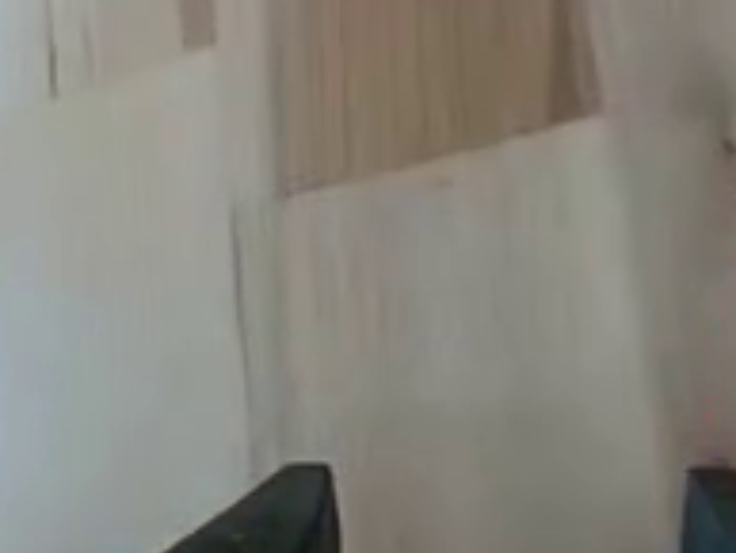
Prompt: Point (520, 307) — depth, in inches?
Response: 4.4

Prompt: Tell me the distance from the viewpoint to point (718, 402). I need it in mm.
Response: 103

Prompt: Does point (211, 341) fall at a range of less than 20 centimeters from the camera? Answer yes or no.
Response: yes

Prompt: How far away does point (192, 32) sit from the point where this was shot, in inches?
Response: 5.3

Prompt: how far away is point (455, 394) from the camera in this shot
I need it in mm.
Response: 113

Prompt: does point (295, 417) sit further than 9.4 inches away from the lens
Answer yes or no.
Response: no

